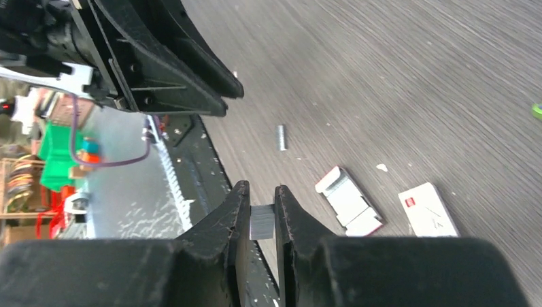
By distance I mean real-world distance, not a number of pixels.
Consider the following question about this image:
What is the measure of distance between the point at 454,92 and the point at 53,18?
35.9cm

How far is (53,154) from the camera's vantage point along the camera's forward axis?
807mm

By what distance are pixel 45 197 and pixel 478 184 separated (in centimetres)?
366.6

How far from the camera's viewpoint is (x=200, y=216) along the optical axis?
0.47 meters

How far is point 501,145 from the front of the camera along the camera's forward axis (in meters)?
0.24

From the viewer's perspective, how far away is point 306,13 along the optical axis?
0.40m

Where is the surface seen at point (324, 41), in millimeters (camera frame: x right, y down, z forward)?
(68, -141, 371)

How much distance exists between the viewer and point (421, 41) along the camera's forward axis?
0.971 feet

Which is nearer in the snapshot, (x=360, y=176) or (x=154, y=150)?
(x=360, y=176)

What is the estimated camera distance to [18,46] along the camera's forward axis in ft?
0.80

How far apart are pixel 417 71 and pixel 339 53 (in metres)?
0.10

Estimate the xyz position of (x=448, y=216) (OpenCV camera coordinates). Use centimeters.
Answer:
(15.0, 5.3, 24.8)

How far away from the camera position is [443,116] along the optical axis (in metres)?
0.27

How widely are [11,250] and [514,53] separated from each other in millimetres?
331

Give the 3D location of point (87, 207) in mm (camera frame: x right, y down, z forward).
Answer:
(-498, 148, 787)

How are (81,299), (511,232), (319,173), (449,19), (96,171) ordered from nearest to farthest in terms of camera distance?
1. (81,299)
2. (511,232)
3. (449,19)
4. (319,173)
5. (96,171)

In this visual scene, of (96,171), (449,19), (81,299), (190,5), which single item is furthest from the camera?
(96,171)

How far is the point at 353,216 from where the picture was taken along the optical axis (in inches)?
11.93

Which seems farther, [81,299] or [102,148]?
[102,148]

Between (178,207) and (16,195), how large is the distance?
326.5 centimetres

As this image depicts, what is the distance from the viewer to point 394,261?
0.03 meters

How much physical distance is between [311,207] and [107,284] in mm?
331
